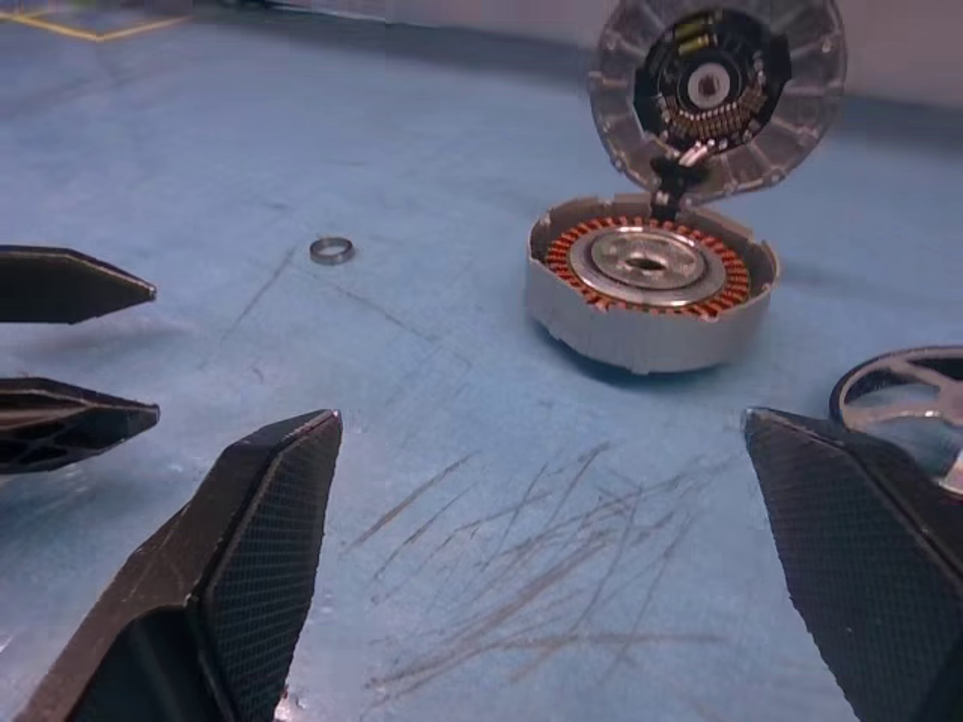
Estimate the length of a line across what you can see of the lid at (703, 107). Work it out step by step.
True span ≈ 9.3 cm
Endpoints: (592, 107), (835, 107)
Apparent span = 835 - 592 = 243 px
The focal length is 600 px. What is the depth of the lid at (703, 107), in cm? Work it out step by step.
Distance = focal length * true span / apparent span = 600 * 9.3 / 243 = 23.0 cm
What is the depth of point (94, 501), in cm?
18.4
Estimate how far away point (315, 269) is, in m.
0.286
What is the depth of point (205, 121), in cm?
44.4
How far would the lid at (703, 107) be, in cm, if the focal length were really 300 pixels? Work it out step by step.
Distance = focal length * true span / apparent span = 300 * 9.3 / 243 = 11.5 cm
